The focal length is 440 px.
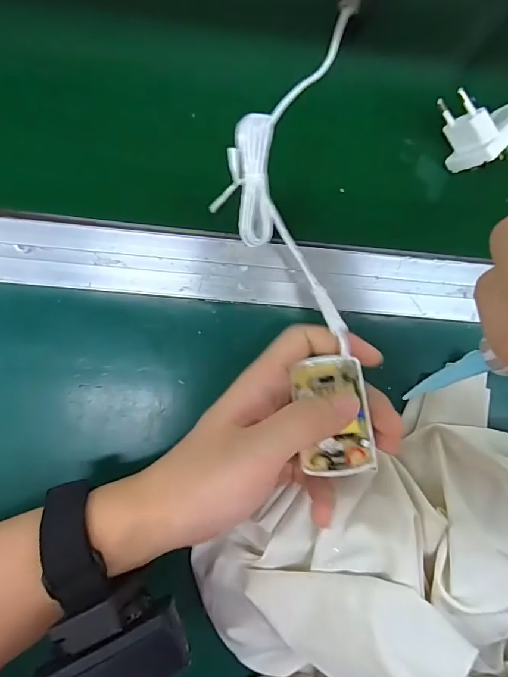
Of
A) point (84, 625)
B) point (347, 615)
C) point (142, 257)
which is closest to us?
point (84, 625)

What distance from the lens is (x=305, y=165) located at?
0.993 ft

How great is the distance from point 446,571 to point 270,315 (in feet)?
0.581

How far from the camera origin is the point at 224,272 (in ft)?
0.915

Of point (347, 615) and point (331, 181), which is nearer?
point (347, 615)

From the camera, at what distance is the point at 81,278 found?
270 mm

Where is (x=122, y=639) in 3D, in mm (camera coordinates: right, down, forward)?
(-58, 133, 194)

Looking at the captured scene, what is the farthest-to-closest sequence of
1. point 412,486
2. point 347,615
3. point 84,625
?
point 412,486, point 347,615, point 84,625

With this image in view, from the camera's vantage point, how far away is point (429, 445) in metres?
0.274

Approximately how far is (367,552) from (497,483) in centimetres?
9.7

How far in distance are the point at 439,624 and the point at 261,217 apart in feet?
0.796

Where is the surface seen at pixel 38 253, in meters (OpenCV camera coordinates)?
(-0.136, -0.054, 0.273)

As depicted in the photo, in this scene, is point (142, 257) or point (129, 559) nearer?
point (129, 559)

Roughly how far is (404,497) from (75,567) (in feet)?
0.565

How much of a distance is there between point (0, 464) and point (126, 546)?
10.7 centimetres

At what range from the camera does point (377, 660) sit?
220 millimetres

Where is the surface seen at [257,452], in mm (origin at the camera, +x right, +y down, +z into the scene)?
(2, 50, 191)

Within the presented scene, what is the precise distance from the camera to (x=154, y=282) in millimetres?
274

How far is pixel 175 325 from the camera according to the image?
27.1 centimetres

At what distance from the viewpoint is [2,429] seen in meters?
0.260

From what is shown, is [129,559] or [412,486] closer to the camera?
[129,559]

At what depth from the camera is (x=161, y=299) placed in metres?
0.271

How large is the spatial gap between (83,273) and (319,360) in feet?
0.514
